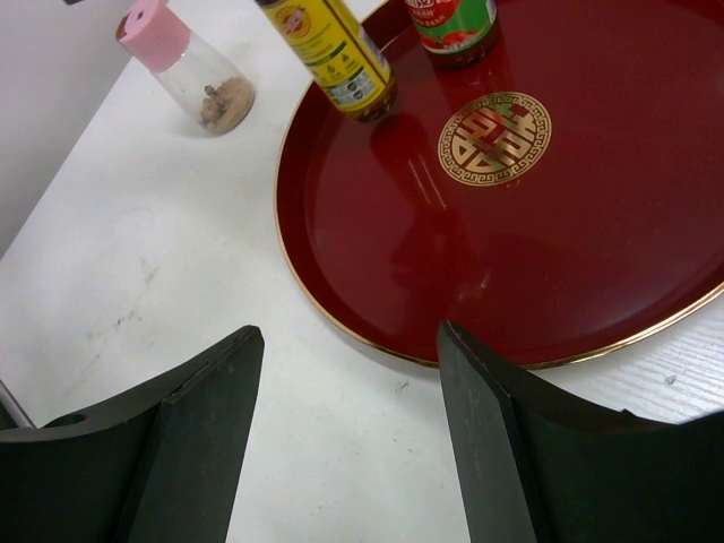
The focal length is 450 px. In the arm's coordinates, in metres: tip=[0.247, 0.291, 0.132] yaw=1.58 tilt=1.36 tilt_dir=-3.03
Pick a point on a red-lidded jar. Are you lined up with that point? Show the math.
Red-lidded jar: pixel (458, 31)
Spot straight below the gripper: (449, 394)
Gap right in the picture ≈ 0.043 m
Gap up in the picture ≈ 0.216 m
Picture right, in the arm's axes = (cos(yaw), sin(yaw)) = (cos(1.58), sin(1.58)) = (-0.009, 1.000)
Picture up, in the arm's axes = (-sin(yaw), cos(yaw)) = (-1.000, -0.009)
Move = gap right × picture right + gap up × picture up = 0.043 × (-0.009, 1.000) + 0.216 × (-1.000, -0.009) = (-0.216, 0.041) m
New position = tip + move = (0.247, 0.291) + (-0.216, 0.041) = (0.031, 0.332) m
Distance to move = √((-0.216)² + 0.041²) = 0.220 m
Lined up (within 0.02 m)? 0.220 ≥ 0.02, so no
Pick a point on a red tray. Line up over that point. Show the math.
Red tray: pixel (567, 242)
Spot straight below the gripper: (449, 394)
Gap right in the picture ≈ 0.074 m
Gap up in the picture ≈ 0.070 m
Picture right, in the arm's axes = (cos(yaw), sin(yaw)) = (cos(1.58), sin(1.58)) = (-0.009, 1.000)
Picture up, in the arm's axes = (-sin(yaw), cos(yaw)) = (-1.000, -0.009)
Move = gap right × picture right + gap up × picture up = 0.074 × (-0.009, 1.000) + 0.070 × (-1.000, -0.009) = (-0.071, 0.073) m
New position = tip + move = (0.247, 0.291) + (-0.071, 0.073) = (0.176, 0.364) m
Distance to move = √((-0.071)² + 0.073²) = 0.102 m
Lined up to begin with (within 0.02 m)? 0.102 ≥ 0.02, so no
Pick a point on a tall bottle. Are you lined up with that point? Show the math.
Tall bottle: pixel (347, 67)
Spot straight below the gripper: (449, 394)
Gap right in the picture ≈ -0.020 m
Gap up in the picture ≈ 0.181 m
Picture right, in the arm's axes = (cos(yaw), sin(yaw)) = (cos(1.58), sin(1.58)) = (-0.009, 1.000)
Picture up, in the arm's axes = (-sin(yaw), cos(yaw)) = (-1.000, -0.009)
Move = gap right × picture right + gap up × picture up = -0.020 × (-0.009, 1.000) + 0.181 × (-1.000, -0.009) = (-0.181, -0.022) m
New position = tip + move = (0.247, 0.291) + (-0.181, -0.022) = (0.066, 0.269) m
Distance to move = √((-0.181)² + (-0.022)²) = 0.182 m
Lined up (within 0.02 m)? 0.182 ≥ 0.02, so no
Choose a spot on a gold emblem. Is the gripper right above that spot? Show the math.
Gold emblem: pixel (496, 138)
Spot straight below the gripper: (449, 394)
Gap right in the picture ≈ 0.049 m
Gap up in the picture ≈ 0.152 m
Picture right, in the arm's axes = (cos(yaw), sin(yaw)) = (cos(1.58), sin(1.58)) = (-0.009, 1.000)
Picture up, in the arm's axes = (-sin(yaw), cos(yaw)) = (-1.000, -0.009)
Move = gap right × picture right + gap up × picture up = 0.049 × (-0.009, 1.000) + 0.152 × (-1.000, -0.009) = (-0.152, 0.048) m
New position = tip + move = (0.247, 0.291) + (-0.152, 0.048) = (0.095, 0.339) m
Distance to move = √((-0.152)² + 0.048²) = 0.159 m
Lined up (within 0.02 m)? 0.159 ≥ 0.02, so no
